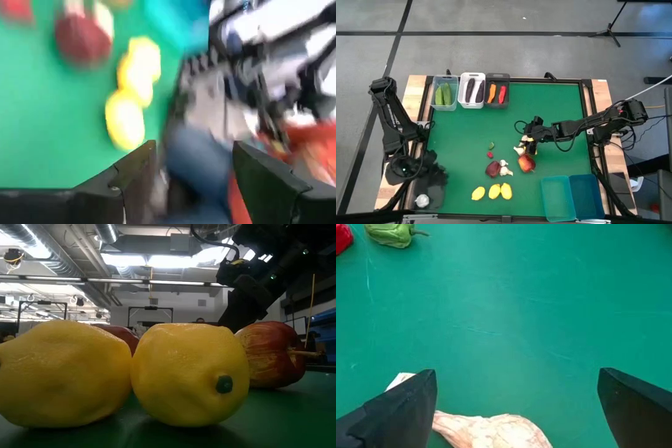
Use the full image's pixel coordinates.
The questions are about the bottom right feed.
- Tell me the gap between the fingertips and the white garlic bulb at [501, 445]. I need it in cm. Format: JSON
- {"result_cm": 4}
